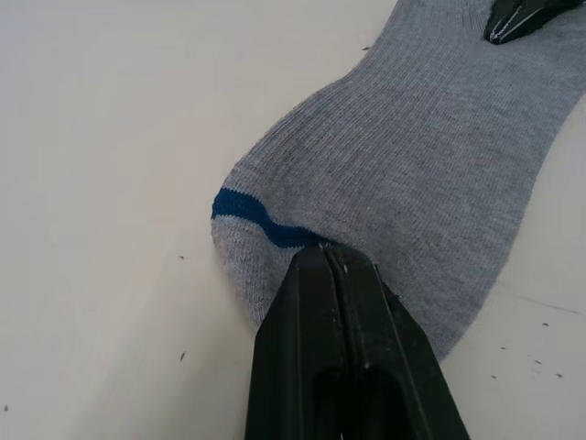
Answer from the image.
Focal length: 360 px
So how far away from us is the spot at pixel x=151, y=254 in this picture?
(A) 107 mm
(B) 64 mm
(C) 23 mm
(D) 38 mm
A
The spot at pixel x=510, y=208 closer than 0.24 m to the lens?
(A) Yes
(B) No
A
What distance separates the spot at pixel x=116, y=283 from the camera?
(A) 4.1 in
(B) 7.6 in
A
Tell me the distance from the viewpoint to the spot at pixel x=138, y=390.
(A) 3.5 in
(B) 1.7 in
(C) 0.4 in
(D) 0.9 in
A
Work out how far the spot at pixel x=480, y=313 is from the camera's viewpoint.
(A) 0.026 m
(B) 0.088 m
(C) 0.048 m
B
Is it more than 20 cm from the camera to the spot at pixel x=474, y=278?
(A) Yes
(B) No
B
